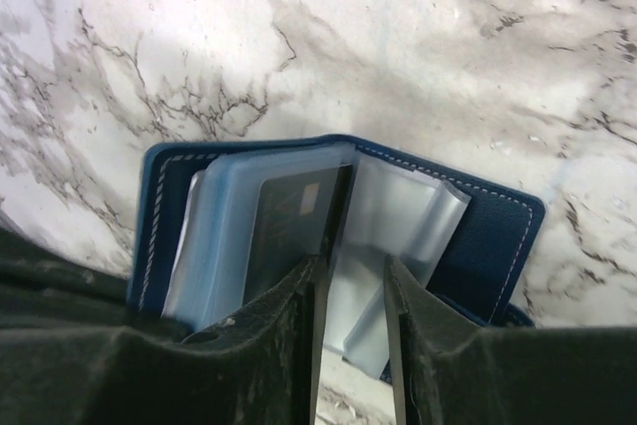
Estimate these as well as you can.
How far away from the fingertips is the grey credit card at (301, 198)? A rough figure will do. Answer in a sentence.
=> Distance from the claw tips to the grey credit card at (301, 198) is estimated at 38 mm.
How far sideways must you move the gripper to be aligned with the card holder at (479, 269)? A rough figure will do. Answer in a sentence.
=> The sideways correction needed to align the end effector with the card holder at (479, 269) is 46 mm to the right.
